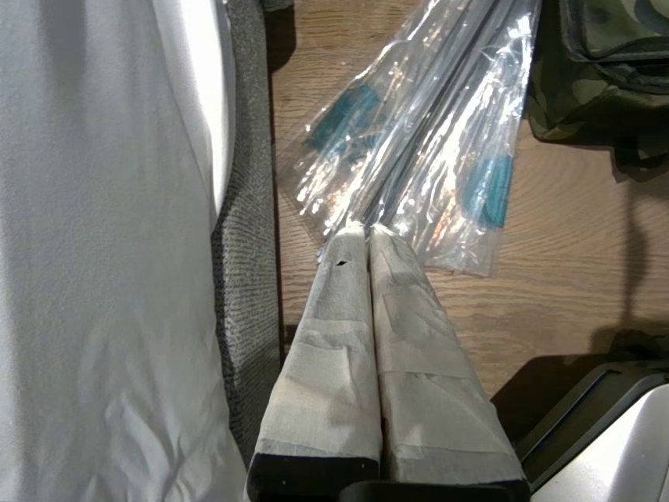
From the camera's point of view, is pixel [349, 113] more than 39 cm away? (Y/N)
Y
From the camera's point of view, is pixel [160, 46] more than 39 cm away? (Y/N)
N
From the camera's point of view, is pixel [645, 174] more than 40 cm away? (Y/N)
Y
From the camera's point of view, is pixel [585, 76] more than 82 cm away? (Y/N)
N
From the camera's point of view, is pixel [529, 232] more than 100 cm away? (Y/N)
N
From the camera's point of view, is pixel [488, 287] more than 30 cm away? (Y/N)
Y
